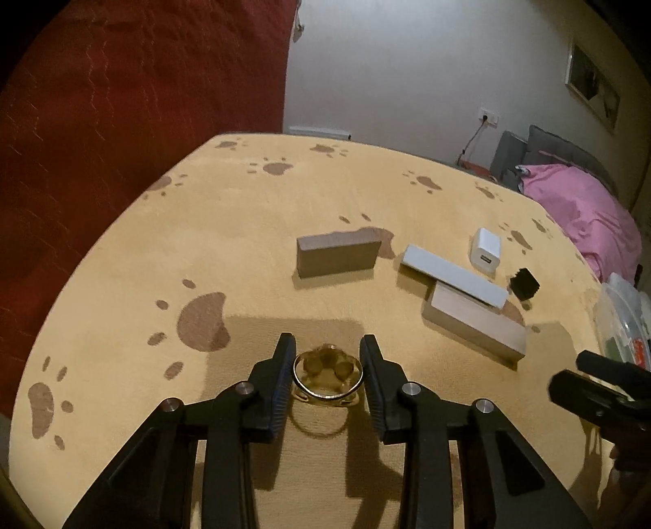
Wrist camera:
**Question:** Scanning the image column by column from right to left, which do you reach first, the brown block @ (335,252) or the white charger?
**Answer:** The white charger.

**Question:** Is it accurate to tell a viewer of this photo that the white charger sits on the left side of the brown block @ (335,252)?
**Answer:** No.

